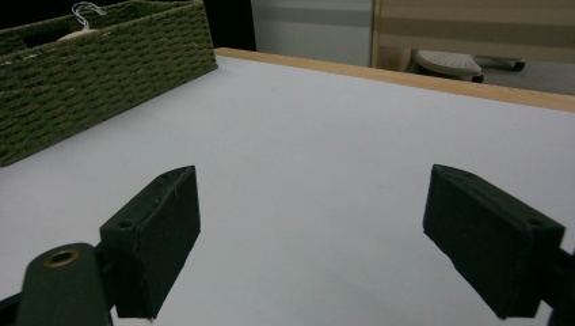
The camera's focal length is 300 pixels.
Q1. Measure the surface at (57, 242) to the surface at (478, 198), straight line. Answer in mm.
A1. 319 millimeters.

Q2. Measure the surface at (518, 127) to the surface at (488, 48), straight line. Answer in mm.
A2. 1141 millimeters.

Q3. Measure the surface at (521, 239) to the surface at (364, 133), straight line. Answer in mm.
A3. 289 millimeters.

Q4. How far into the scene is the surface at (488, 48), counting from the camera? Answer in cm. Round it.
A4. 120 centimeters.

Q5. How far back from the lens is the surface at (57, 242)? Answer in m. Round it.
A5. 0.26 meters.

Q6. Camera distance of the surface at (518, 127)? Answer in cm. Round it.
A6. 32 centimeters.

